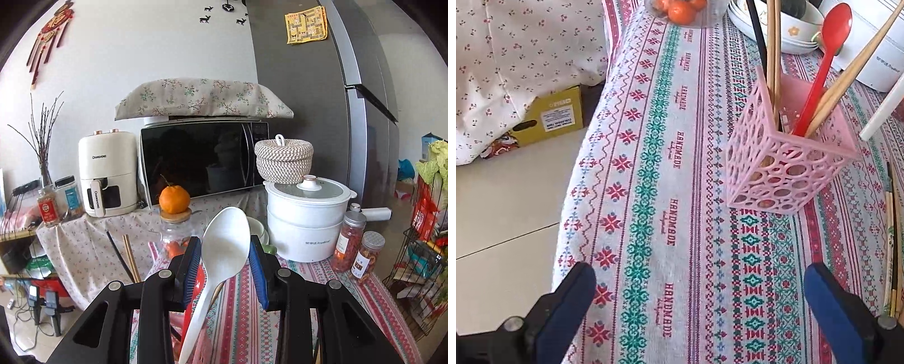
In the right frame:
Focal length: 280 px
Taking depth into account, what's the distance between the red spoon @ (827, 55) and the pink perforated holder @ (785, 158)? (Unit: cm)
9.7 cm

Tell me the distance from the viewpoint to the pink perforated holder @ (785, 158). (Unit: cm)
17.5 cm

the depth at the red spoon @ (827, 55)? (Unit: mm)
181 mm

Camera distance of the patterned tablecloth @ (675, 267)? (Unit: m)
0.201 m

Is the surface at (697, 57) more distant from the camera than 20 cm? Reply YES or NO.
YES

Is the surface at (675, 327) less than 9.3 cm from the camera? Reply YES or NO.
NO

